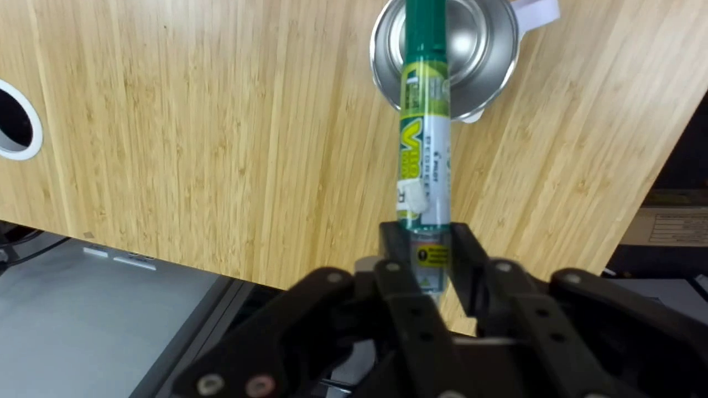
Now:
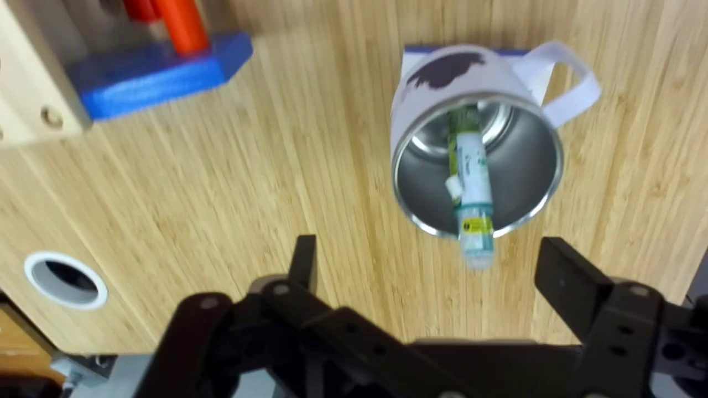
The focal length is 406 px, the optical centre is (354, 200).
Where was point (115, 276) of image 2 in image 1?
[57, 127]
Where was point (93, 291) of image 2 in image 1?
[26, 137]
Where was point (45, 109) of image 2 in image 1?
out of view
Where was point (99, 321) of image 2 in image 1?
[17, 178]
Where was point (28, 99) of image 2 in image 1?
out of view
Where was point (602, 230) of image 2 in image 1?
[527, 214]
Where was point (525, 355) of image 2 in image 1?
on the gripper
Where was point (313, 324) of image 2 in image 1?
on the gripper
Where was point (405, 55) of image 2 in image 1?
out of view
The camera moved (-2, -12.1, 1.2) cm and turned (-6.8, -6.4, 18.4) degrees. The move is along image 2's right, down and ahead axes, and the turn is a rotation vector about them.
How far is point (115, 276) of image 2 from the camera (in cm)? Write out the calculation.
In image 1: (57, 127)
Lens distortion: small
Corrected for the turn = (57, 127) rotated by (6.8, 6.4, -18.4) degrees = (103, 170)
Shift in y = 170 - 276 = -106 px
Pixels from centre = 170 - 200 = -30 px
Depth = (focal length * move down - pixels from centre * move ahead) / shift = (406 * (-12.1) - (-30) * 1.2) / (-106) = (-4912.6 - (-36)) / (-106) = -4876.6 / (-106) = 46.0 cm
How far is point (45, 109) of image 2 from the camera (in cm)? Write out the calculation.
In image 1: out of view, so can't triangulate
Estimated depth ≈ 20.3 cm
